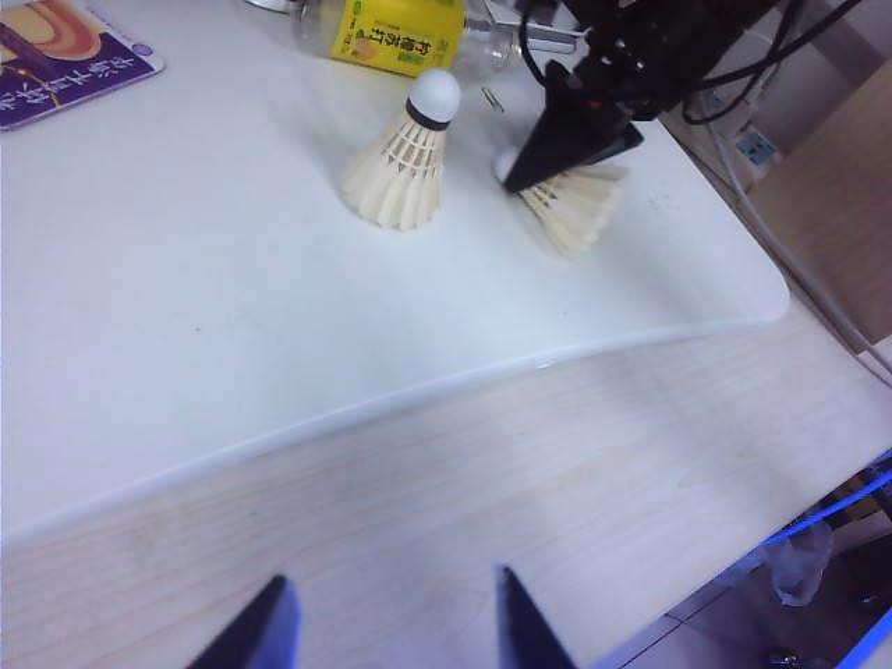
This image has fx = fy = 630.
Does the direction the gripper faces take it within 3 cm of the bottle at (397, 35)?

nope

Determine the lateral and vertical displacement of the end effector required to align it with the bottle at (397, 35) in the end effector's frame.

left 3.5 cm, then up 4.9 cm

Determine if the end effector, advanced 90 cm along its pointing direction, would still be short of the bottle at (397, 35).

nope

